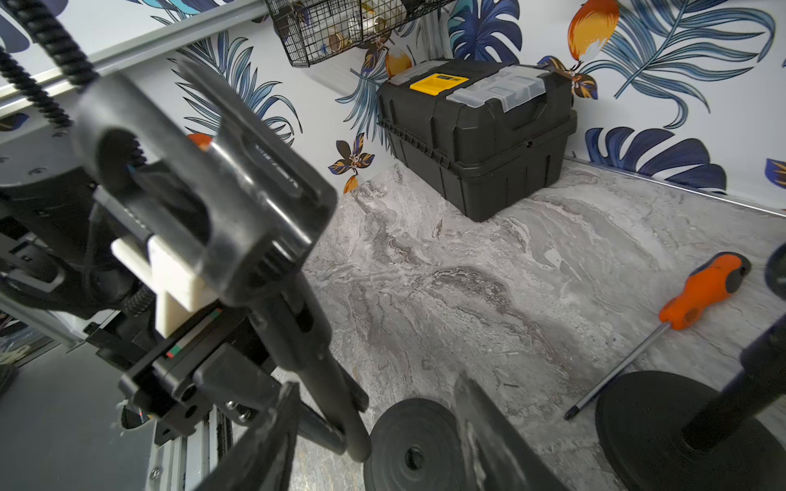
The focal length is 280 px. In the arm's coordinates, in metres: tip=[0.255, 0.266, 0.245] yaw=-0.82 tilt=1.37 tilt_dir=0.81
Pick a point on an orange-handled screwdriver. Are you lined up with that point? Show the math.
Orange-handled screwdriver: pixel (700, 295)
Where the gripper would land, going straight down: below the picture
Gap right in the picture ≈ 0.289 m
Gap up in the picture ≈ 0.153 m
Picture right, in the arm's axes = (cos(yaw), sin(yaw)) = (cos(-0.82), sin(-0.82)) = (0.682, -0.731)
Picture up, in the arm's axes = (-sin(yaw), cos(yaw)) = (0.731, 0.682)
Move = gap right · picture right + gap up · picture up = 0.289 · (0.682, -0.731) + 0.153 · (0.731, 0.682) = (0.309, -0.107) m
Goal = tip + move = (0.255, 0.266) + (0.309, -0.107) = (0.564, 0.159) m
Distance to move = √(0.309² + (-0.107)²) = 0.327 m
Lined up (within 0.02 m)? 0.327 ≥ 0.02, so no
